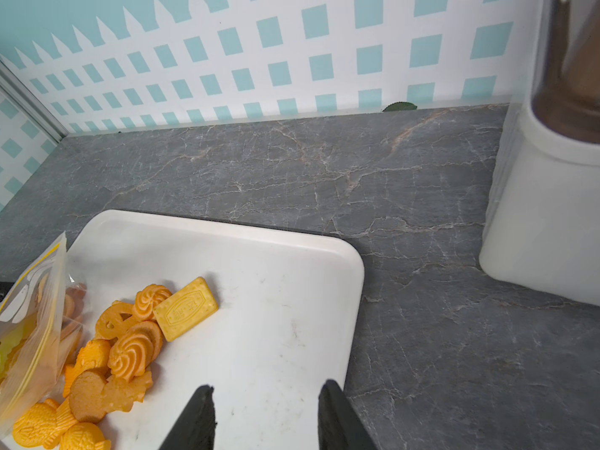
fingertip plane to the cookies at column 126, row 346: 13 centimetres
the cookies at column 126, row 346 sideways distance from gripper: left 12 centimetres
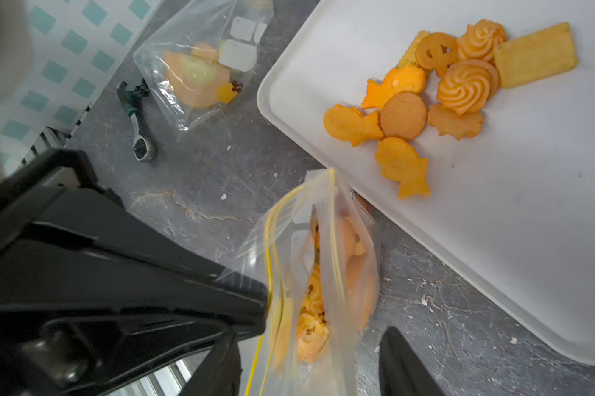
fingertip plane to the tray at column 566, row 210: 13 centimetres
the tray at column 566, row 210 sideways distance from gripper: right 20 centimetres
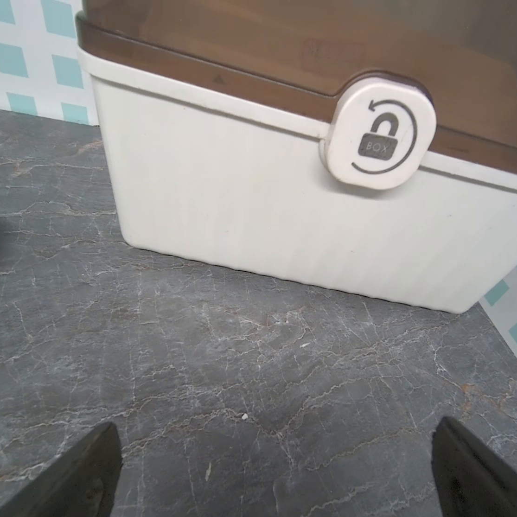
fingertip plane to the brown lid at column 242, row 51: 13 centimetres
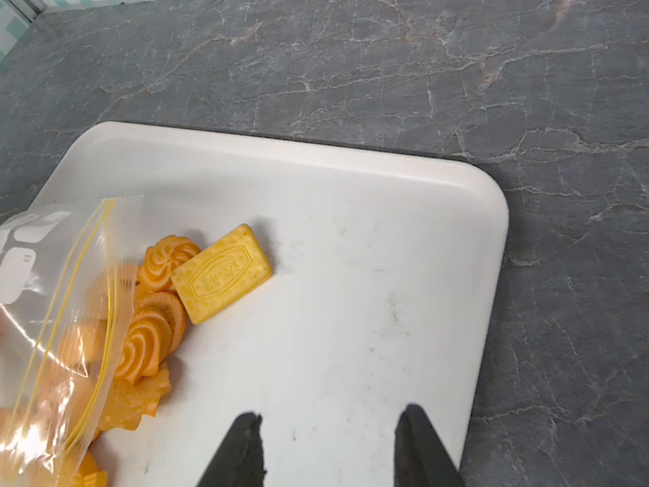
fingertip plane to the white tray at column 357, row 292: 14 centimetres
